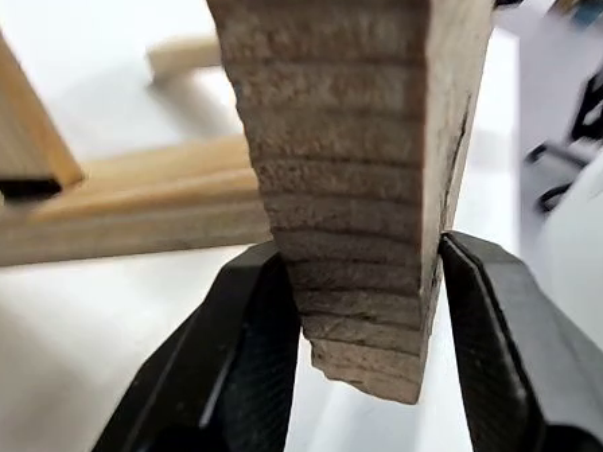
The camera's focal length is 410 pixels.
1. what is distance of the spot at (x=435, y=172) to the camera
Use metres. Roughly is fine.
0.07 metres.
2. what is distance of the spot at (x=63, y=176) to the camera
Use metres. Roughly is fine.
0.13 metres.
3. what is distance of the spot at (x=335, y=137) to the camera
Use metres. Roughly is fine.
0.06 metres.
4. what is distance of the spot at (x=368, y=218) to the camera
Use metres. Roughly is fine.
0.07 metres.
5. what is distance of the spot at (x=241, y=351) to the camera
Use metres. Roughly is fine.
0.06 metres.
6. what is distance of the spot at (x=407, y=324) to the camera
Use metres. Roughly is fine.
0.08 metres.
